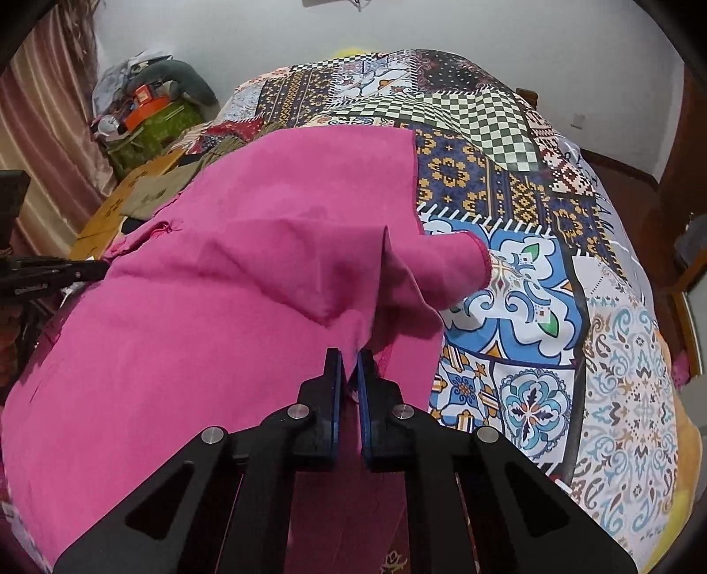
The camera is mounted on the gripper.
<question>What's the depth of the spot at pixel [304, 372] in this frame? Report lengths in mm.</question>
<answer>111</answer>
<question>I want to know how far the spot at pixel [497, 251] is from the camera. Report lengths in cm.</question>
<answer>19.4</answer>
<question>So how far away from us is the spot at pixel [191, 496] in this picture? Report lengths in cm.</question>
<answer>4.1</answer>
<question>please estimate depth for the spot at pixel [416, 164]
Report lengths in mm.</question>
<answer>228</answer>
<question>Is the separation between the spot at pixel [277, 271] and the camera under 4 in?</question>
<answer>no</answer>
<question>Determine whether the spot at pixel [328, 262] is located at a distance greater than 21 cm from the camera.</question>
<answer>no</answer>
